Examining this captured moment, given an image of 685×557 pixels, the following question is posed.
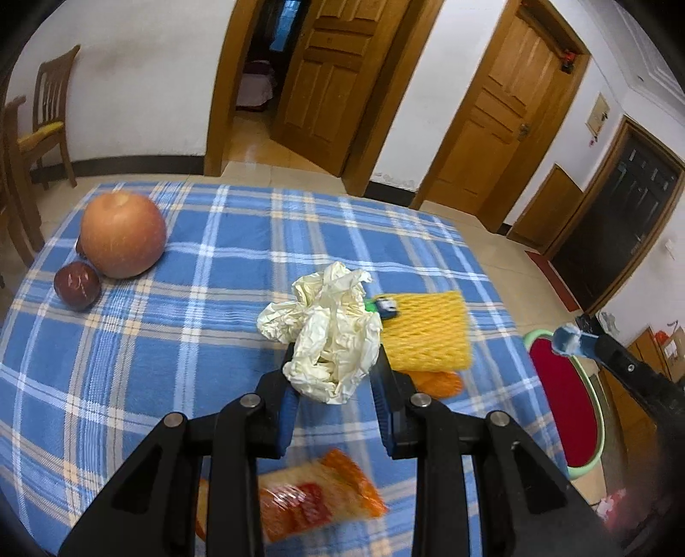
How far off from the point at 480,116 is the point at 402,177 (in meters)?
0.817

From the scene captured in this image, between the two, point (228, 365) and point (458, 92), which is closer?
point (228, 365)

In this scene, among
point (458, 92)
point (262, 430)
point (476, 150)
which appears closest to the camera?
point (262, 430)

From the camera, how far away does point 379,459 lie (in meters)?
0.139

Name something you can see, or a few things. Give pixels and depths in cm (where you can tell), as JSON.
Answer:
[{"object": "crumpled cream paper wad", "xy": [333, 338], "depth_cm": 10.0}, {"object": "blurred orange snack wrapper", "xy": [316, 501], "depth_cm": 9.7}, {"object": "yellow foam fruit net", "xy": [428, 334]}, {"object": "large apple", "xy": [123, 233], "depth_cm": 13.6}, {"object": "orange scrap", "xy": [441, 381], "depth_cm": 16.4}, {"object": "small dark red fruit", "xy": [77, 284]}]

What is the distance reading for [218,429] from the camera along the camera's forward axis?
0.062 metres

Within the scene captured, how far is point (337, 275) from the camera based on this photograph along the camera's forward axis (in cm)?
11.8

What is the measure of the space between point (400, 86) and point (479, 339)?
55.23 inches

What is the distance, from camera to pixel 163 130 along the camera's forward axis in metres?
1.014

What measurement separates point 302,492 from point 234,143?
7.280ft

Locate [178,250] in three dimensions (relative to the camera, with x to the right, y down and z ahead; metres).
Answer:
(-0.142, -0.029, 0.201)

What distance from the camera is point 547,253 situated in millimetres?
2250

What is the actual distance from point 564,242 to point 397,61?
8.425ft

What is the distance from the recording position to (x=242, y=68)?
99.2 centimetres

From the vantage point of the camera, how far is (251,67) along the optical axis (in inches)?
92.29

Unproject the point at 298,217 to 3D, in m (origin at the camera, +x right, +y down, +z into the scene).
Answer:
(-0.045, -0.072, 0.281)

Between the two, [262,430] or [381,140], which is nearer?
[262,430]

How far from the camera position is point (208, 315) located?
173 millimetres
